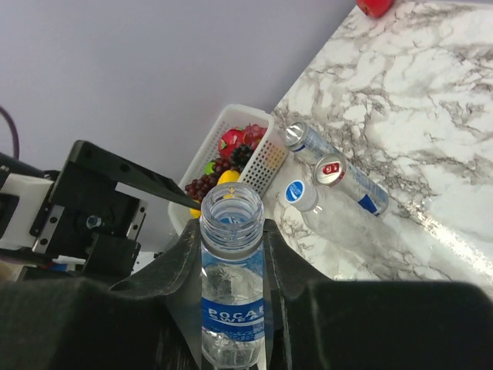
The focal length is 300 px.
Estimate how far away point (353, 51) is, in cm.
69.0
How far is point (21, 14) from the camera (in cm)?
58.6
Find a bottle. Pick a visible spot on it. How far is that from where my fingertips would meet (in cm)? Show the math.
Where the fingertips would meet: pixel (236, 226), depth: about 14.9 cm
Bottle: pixel (331, 213), depth: about 35.2 cm
Forward = object depth - fingertip depth = 35.2 - 14.9 = 20.3 cm
Right of the fingertips: about 10.3 cm
Down from the fingertips: about 1.2 cm
Distance = sqrt(forward^2 + right^2 + down^2) = sqrt(20.3^2 + 10.3^2 + 1.2^2) = 22.8 cm
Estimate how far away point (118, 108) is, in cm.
74.6
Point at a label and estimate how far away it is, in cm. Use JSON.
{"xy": [240, 321], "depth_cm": 14.5}
